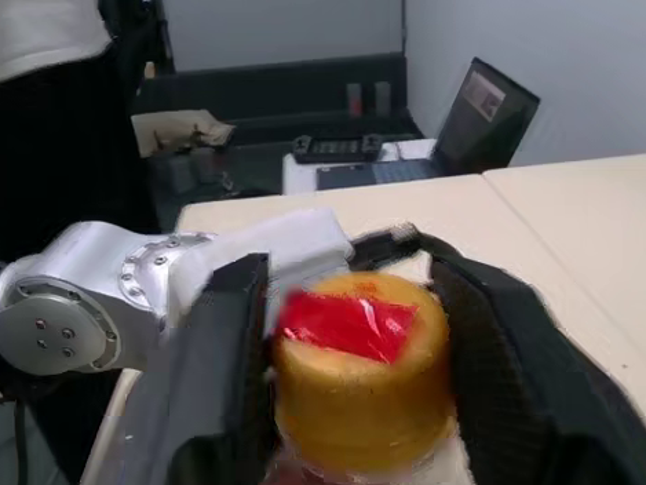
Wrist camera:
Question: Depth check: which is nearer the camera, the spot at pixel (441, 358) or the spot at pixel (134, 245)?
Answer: The spot at pixel (441, 358).

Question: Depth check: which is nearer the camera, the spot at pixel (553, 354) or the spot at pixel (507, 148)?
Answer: The spot at pixel (553, 354).

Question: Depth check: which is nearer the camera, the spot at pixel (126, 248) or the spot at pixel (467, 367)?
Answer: The spot at pixel (467, 367).

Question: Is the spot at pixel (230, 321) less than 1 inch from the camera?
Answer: No.

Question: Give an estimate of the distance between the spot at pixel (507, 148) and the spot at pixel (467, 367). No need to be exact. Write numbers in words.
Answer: Thirty-three inches.

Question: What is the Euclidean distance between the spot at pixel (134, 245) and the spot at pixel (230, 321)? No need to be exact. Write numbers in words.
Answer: Seven inches.

